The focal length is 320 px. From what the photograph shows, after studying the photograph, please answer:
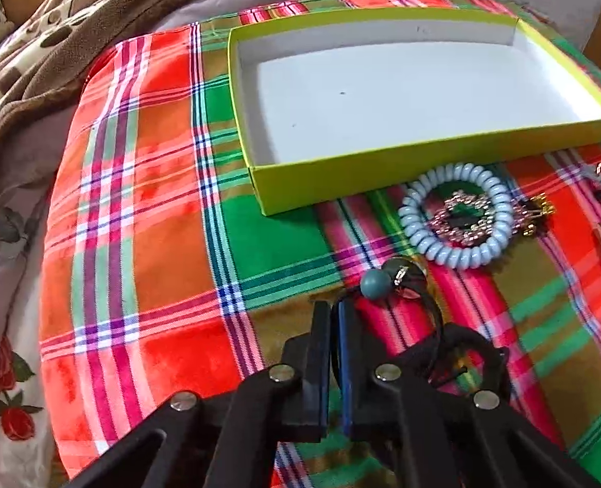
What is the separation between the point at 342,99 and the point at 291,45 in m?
0.073

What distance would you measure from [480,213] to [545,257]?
4.7 centimetres

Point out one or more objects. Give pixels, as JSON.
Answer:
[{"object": "black cord", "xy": [433, 312]}]

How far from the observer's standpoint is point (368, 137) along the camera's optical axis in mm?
168

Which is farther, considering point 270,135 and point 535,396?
point 270,135

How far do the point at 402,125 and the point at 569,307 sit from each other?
140mm

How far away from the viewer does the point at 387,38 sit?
215 millimetres

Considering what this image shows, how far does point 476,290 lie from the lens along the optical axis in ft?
0.417

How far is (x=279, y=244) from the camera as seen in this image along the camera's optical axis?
144 millimetres

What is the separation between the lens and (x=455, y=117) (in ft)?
0.568

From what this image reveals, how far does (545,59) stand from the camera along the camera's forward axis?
7.52 inches

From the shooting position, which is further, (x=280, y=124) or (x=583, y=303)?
(x=280, y=124)

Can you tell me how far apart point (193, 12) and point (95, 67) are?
0.211m

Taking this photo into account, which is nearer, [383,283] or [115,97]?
[383,283]

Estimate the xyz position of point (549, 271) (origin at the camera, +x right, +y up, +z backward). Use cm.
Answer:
(12.6, -1.6, -12.5)

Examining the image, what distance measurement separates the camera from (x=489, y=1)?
0.284m

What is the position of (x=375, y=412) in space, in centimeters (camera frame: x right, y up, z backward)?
(1.7, -4.1, -6.8)

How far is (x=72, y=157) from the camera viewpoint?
0.610ft
